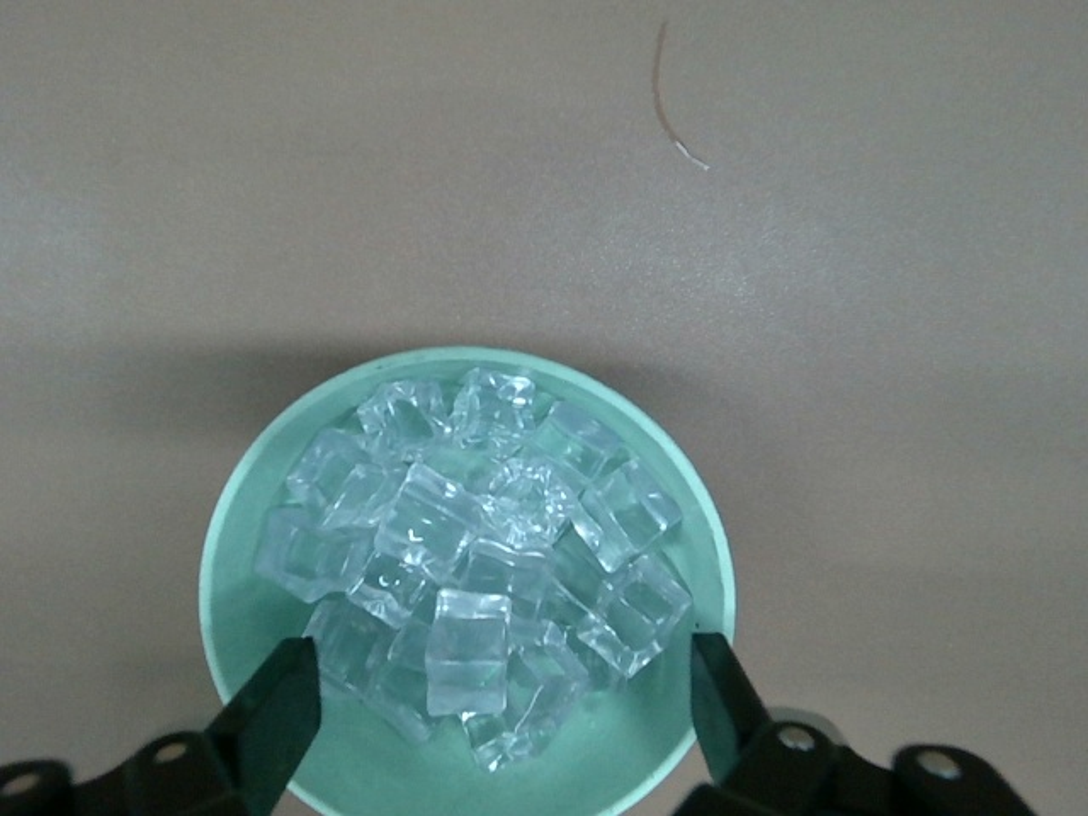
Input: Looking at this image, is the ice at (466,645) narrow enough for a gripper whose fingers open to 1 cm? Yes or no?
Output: No
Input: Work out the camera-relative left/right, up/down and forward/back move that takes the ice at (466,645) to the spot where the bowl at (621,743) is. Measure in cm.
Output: 4.3 cm right; 2.4 cm down; 0.9 cm back
